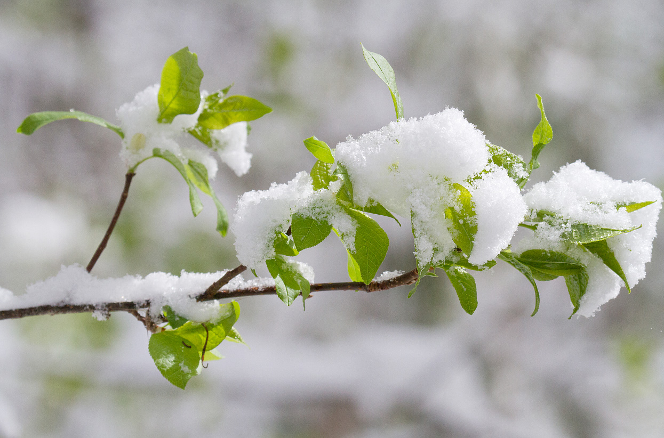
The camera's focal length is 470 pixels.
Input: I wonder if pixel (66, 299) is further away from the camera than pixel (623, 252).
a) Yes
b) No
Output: a)
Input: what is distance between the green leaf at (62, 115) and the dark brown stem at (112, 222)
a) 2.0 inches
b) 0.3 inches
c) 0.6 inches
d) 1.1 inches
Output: a)
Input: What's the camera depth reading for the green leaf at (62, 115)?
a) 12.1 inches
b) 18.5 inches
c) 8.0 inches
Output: c)
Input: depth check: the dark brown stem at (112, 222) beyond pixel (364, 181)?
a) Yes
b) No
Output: a)
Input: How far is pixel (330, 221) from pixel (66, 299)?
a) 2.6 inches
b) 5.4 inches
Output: b)
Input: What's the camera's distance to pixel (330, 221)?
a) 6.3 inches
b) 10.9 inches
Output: a)
